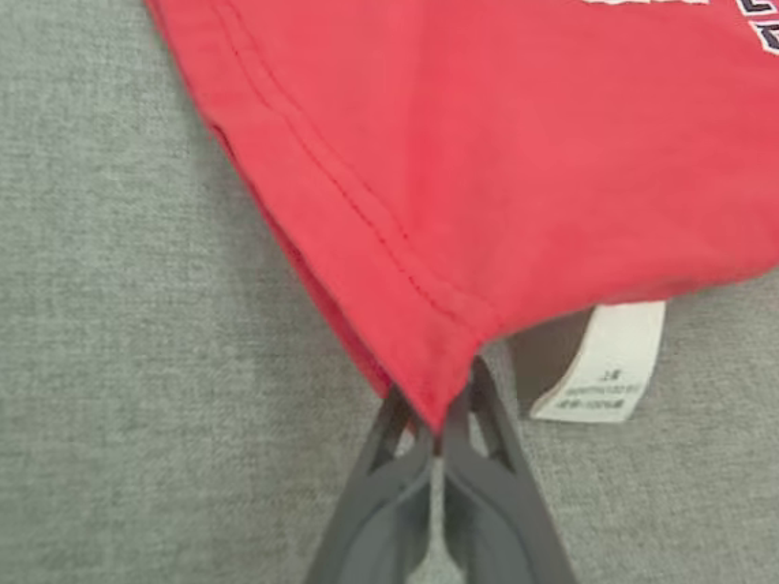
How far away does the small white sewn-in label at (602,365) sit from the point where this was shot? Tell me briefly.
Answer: 13.9 centimeters, roughly.
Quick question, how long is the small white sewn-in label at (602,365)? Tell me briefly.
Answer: Best guess, 3.1 centimeters.
